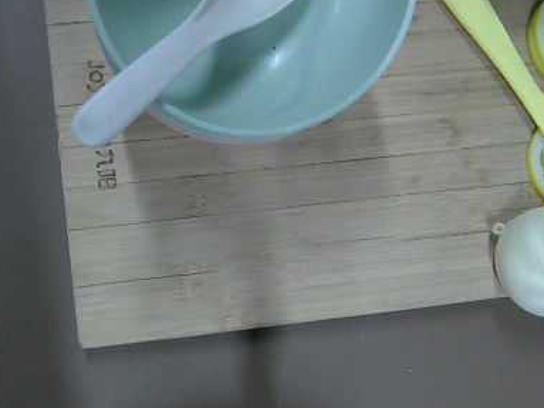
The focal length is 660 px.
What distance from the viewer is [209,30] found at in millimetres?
274

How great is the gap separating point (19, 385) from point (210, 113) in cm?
18.8

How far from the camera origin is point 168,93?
27.3 centimetres

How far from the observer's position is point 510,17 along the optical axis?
38.7 centimetres

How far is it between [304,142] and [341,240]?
5.8 centimetres

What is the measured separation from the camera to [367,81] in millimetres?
273

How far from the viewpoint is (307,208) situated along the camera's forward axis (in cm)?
36.7

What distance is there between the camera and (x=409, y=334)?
0.380 metres

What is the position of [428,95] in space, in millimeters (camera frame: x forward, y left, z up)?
(379, -88, 61)

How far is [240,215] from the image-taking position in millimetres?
361

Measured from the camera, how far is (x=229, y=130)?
0.269 m

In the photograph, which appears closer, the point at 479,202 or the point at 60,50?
the point at 60,50

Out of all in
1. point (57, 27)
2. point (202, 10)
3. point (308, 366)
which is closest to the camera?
point (202, 10)

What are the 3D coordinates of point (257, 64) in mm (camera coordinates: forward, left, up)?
(309, 7, 66)

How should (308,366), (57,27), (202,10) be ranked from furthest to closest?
(308,366) > (57,27) > (202,10)

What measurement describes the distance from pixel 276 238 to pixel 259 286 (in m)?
0.028

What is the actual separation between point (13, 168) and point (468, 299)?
0.865ft

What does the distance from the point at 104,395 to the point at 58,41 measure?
0.195 meters

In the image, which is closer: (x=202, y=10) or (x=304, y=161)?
(x=202, y=10)

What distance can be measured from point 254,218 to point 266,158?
3.4cm

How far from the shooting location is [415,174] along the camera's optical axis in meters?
0.377

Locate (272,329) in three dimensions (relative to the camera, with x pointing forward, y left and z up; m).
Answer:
(0.369, 0.000, -0.070)

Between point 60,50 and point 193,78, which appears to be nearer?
point 193,78
